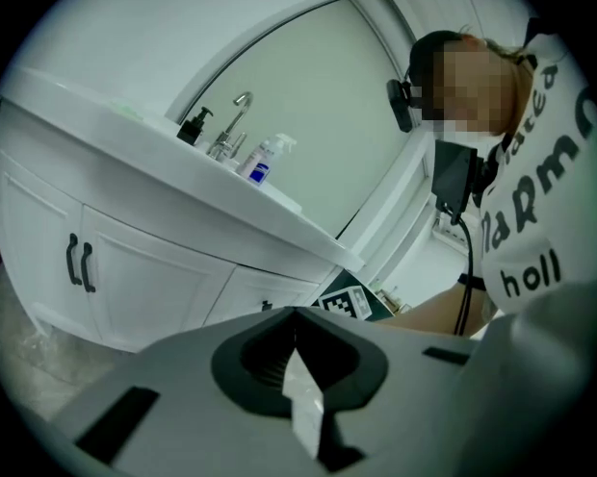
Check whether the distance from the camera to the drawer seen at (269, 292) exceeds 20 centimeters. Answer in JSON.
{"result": true}

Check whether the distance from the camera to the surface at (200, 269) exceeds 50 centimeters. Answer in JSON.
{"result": false}

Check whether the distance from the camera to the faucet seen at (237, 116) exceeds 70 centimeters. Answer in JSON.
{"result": false}

